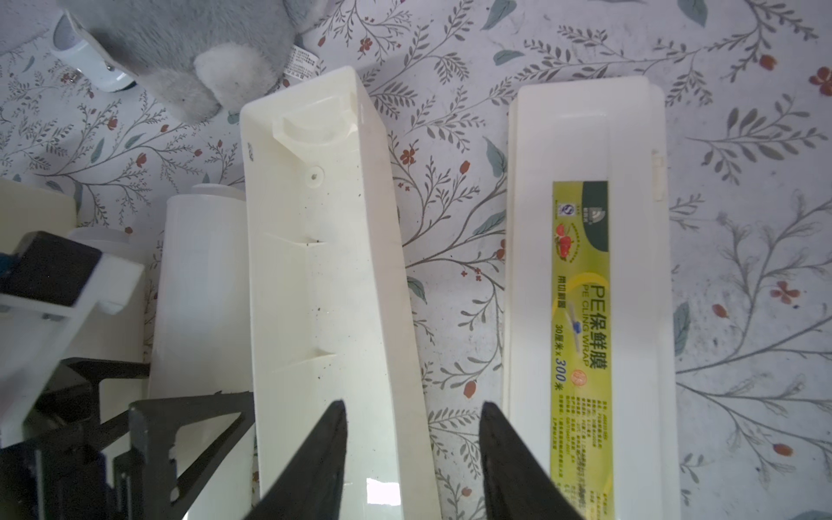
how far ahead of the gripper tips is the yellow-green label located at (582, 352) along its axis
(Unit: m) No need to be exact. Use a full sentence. The yellow-green label located at (582, 352) lies ahead of the gripper tips, along the gripper axis, by 0.06 meters.
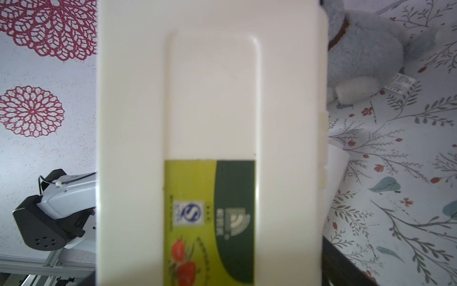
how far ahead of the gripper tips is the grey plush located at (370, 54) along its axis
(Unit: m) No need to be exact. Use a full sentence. The grey plush located at (370, 54) lies ahead of the gripper tips, along the gripper axis, by 0.21 meters.
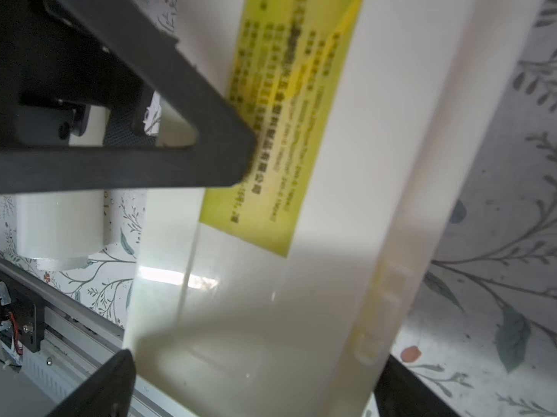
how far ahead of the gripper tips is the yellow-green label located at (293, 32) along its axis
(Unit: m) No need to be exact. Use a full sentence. The yellow-green label located at (293, 32) lies ahead of the gripper tips, along the gripper axis, by 0.02 meters.
